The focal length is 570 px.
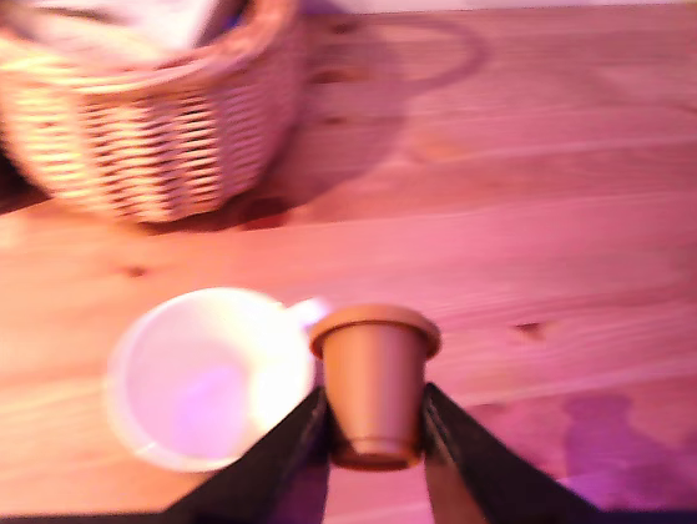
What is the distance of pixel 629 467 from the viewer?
0.314m

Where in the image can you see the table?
(571, 223)

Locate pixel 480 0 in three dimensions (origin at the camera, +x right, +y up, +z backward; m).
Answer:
(0.125, 0.249, -0.547)

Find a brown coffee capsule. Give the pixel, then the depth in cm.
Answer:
(373, 378), 11.5 cm

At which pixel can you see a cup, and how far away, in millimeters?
(202, 376), 311 millimeters

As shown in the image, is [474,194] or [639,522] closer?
[639,522]

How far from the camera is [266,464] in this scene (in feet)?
0.307

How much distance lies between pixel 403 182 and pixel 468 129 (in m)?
0.082

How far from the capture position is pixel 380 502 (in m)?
0.295

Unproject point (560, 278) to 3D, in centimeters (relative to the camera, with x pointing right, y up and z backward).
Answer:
(14.2, -1.1, -38.1)

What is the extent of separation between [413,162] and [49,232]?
0.258 meters

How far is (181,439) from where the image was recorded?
290mm

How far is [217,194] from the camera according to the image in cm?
35.1

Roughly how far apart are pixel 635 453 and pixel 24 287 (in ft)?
1.220

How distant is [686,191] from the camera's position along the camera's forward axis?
0.435 m

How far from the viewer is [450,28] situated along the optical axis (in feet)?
1.744

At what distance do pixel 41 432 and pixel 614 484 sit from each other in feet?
1.013

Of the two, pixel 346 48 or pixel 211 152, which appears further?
pixel 346 48

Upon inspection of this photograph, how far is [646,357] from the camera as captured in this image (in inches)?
13.90

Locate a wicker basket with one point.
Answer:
(136, 112)

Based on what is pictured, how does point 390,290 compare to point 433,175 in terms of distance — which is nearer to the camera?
point 390,290
